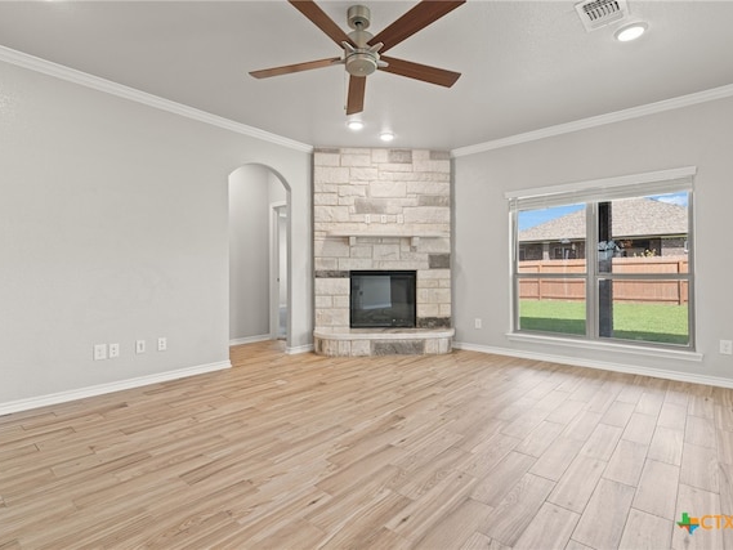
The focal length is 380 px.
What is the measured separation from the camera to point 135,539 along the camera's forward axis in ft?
5.00

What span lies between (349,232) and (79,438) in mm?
3404

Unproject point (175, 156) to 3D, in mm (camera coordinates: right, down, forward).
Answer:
(-1894, -1180, 3820)

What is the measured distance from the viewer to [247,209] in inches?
230

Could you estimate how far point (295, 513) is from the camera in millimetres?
1672

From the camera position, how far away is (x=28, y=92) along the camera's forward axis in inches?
118

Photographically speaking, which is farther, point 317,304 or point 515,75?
point 317,304

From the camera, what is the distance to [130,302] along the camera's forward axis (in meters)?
3.50

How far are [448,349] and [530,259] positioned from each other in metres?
1.53

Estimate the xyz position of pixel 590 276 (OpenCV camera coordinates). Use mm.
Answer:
(2521, 14, 4205)

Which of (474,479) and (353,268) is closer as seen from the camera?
(474,479)

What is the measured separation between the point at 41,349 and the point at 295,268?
8.66 ft

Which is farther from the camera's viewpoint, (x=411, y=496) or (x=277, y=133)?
(x=277, y=133)

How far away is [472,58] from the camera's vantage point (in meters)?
2.88

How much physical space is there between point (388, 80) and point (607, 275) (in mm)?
3079

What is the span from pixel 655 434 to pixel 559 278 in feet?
7.67

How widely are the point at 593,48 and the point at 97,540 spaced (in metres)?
4.02

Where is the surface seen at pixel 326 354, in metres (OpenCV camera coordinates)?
(-0.50, 1.00, 4.75)

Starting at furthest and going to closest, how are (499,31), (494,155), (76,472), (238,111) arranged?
(494,155)
(238,111)
(499,31)
(76,472)

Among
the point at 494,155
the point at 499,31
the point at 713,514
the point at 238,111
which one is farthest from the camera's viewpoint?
the point at 494,155

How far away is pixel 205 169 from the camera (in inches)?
160

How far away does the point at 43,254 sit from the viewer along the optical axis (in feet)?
9.96

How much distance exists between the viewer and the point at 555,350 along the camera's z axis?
4.34 m
